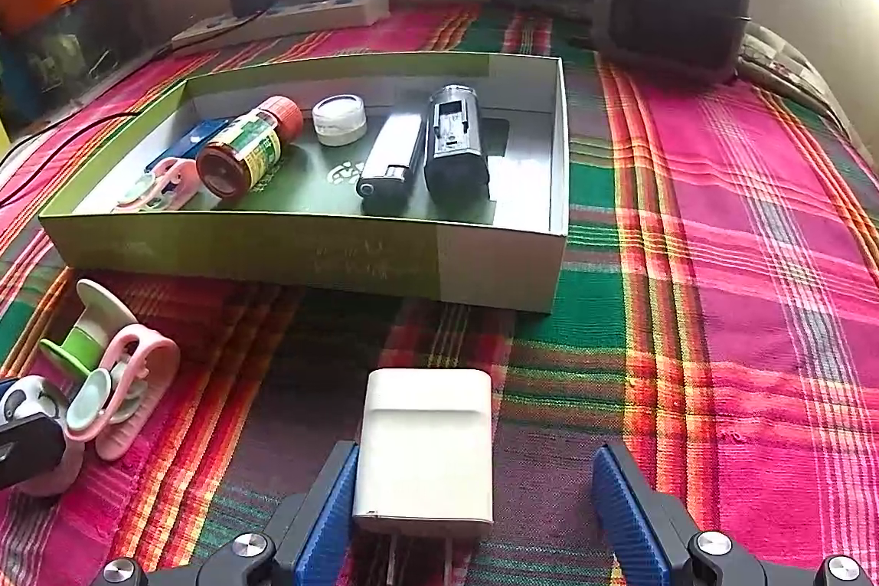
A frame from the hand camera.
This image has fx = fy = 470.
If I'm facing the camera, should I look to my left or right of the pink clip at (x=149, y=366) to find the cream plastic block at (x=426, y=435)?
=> Left
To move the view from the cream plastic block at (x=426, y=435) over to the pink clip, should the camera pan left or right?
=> Left
